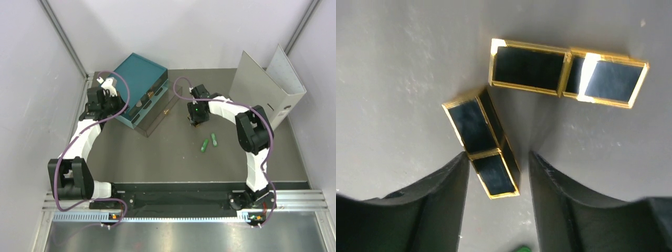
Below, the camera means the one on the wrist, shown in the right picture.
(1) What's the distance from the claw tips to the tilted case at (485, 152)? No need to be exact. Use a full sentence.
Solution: From the fingertips, the distance to the tilted case at (485, 152) comes to 2 centimetres.
